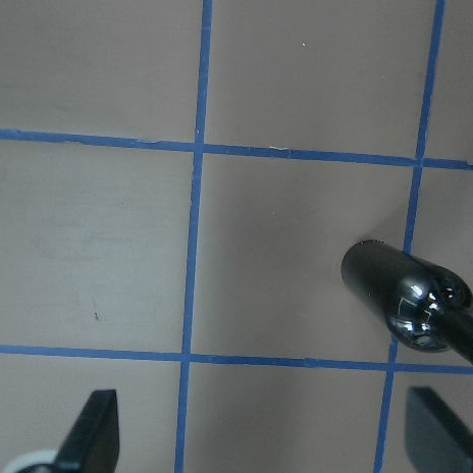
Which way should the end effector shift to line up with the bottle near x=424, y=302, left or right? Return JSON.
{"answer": "right"}
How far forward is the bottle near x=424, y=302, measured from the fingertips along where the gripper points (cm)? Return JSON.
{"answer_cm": 20.1}
